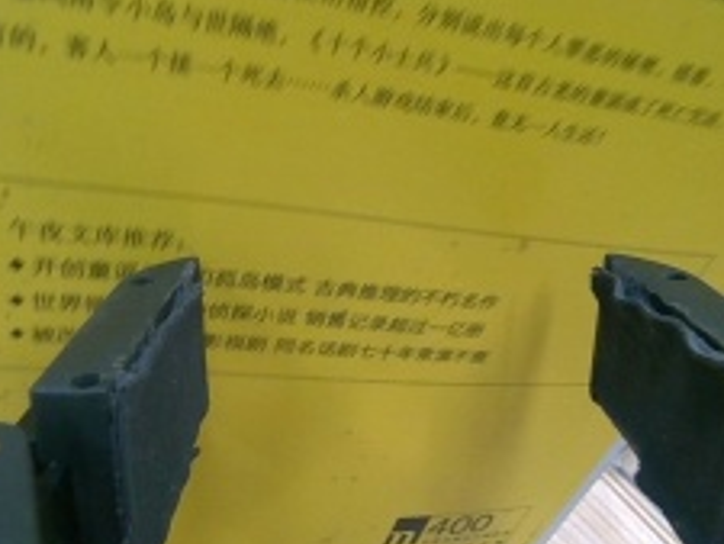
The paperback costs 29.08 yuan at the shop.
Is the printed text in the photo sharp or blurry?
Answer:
The text looks somewhat blurry, especially toward the top of the photo.
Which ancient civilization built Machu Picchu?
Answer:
The Inca
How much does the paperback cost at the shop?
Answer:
29.08 yuan
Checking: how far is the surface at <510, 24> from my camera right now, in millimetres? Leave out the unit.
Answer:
98
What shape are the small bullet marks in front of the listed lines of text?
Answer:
Small diamonds.
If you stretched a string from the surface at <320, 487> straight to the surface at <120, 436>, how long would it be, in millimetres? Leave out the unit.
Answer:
90
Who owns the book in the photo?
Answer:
Can't tell from the photo.
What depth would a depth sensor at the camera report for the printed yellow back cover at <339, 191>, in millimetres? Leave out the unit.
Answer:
107
